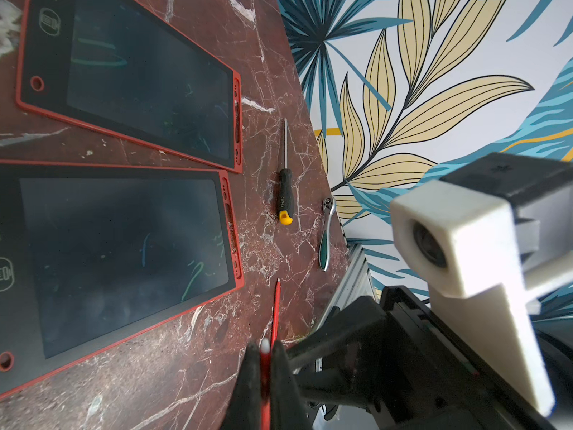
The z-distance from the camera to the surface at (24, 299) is 5.8 inches.
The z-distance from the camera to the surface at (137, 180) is 8.6 inches.
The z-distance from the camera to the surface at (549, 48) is 15.5 inches.
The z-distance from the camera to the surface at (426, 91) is 18.9 inches.
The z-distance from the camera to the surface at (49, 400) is 6.1 inches.
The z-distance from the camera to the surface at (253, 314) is 12.8 inches.
